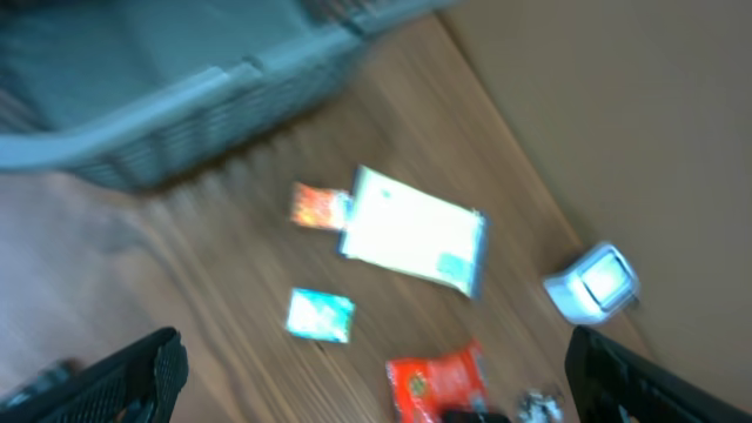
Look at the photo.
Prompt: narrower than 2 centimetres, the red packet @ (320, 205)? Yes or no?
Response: No.

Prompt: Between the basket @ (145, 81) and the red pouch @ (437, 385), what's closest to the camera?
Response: The basket.

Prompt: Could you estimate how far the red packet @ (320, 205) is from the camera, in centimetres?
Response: 51.4 centimetres.

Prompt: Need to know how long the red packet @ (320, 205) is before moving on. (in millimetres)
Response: 74 millimetres.

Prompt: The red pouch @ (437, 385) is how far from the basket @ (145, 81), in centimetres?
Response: 54.7 centimetres.

